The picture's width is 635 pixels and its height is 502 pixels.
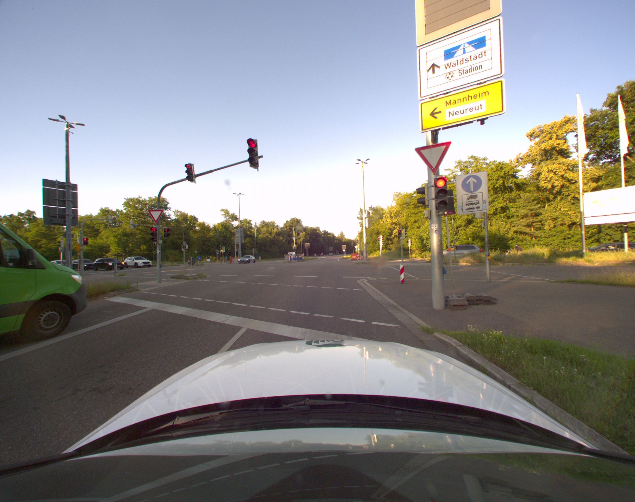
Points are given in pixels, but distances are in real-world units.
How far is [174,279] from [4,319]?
1165 centimetres

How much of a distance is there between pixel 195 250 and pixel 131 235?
1686cm

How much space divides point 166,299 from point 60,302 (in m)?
3.62

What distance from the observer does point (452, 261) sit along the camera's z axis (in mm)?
18531

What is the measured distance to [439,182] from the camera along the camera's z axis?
570 cm

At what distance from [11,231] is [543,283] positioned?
561 inches

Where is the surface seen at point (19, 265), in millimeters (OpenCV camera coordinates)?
(-4927, 261, 3877)

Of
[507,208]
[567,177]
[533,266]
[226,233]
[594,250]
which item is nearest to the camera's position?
[533,266]

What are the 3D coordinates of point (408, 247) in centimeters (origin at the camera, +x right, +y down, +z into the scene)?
(1750, -41, 4833)

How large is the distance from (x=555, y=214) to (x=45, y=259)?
47.6 m

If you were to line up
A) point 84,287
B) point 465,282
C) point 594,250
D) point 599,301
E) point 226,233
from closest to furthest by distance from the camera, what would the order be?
point 84,287
point 599,301
point 465,282
point 594,250
point 226,233

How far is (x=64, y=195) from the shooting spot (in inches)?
885

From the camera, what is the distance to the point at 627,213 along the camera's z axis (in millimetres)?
14529

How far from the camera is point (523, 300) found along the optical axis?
6.19 metres

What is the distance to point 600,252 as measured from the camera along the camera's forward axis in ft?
53.8

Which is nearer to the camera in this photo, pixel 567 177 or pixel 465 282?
pixel 465 282

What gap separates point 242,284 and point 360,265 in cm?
1207

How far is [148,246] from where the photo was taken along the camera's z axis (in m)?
64.3

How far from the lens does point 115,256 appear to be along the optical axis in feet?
216

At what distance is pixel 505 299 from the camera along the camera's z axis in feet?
21.0

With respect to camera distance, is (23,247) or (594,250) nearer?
(23,247)

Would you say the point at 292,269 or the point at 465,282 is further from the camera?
the point at 292,269

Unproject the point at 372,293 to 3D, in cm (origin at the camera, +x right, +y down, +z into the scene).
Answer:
(175, 151, 831)
